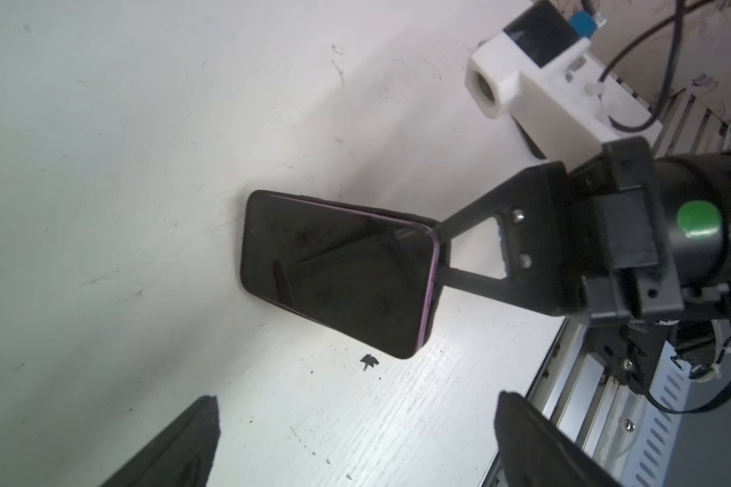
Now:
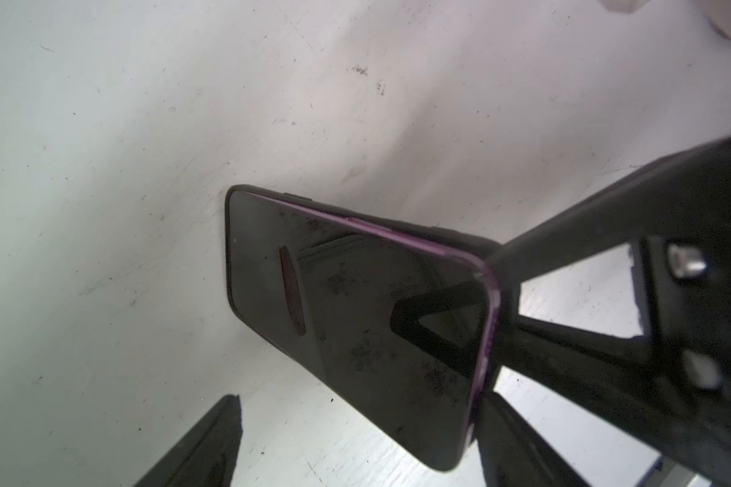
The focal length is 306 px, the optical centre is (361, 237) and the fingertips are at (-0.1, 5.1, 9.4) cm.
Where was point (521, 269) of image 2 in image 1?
[451, 230]
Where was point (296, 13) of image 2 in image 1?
[296, 98]
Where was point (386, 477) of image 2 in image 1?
[353, 432]
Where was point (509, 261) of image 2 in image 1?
[444, 225]
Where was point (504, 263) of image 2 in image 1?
[442, 228]
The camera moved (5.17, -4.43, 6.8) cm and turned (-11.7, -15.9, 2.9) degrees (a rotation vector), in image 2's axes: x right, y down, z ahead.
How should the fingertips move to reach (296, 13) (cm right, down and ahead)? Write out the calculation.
In image 1: (296, 98)
Lens distortion: small
With the camera's turn undone = (296, 98) rotated by (11.7, 15.9, -2.9) degrees = (370, 20)
Parallax in x = 370 - 296 = 74 px
Pixels from centre = 370 - 361 = 9 px
Depth = (focal length * move right - pixels from centre * move ahead) / parallax = (306 * 5.17 - 9 * 6.8) / 74 = (1582.02 - 61.2) / 74 = 1520.82 / 74 = 20.6 cm
Right of the camera ≈ -4.3 cm
Down from the camera ≈ -14.2 cm
Offset = (right, down, depth) - fingertips = (-4.3, -14.2, 20.6) - (-0.1, 5.1, 9.4) = (-4.2, -19.3, 11.2) cm
Between the fingers? no
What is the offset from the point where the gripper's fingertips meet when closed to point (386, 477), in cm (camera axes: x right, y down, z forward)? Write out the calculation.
In image 1: (353, 432)
Lens distortion: small
With the camera's turn undone = (353, 432) rotated by (11.7, 15.9, -2.9) degrees = (444, 356)
Parallax in y = 356 - 477 = -121 px
Pixels from centre = 356 - 237 = 119 px
Depth = (focal length * move down - pixels from centre * move ahead) / parallax = (306 * (-4.43) - 119 * 6.8) / (-121) = (-1355.58 - 809.2) / (-121) = -2164.78 / (-121) = 17.9 cm
Right of the camera ≈ 1.5 cm
Down from the camera ≈ 13.2 cm
Offset = (right, down, depth) - fingertips = (1.5, 13.2, 17.9) - (-0.1, 5.1, 9.4) = (1.6, 8.1, 8.5) cm
Between the fingers? no
